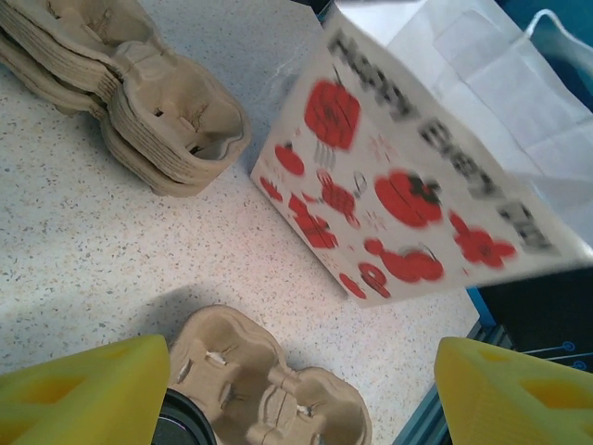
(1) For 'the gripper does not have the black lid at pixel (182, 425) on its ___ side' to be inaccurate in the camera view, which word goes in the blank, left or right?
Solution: left
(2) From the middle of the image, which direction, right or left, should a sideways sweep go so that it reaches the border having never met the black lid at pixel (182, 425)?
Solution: right
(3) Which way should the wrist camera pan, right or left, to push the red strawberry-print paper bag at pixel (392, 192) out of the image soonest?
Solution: left
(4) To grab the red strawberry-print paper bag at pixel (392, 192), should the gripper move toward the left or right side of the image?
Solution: right
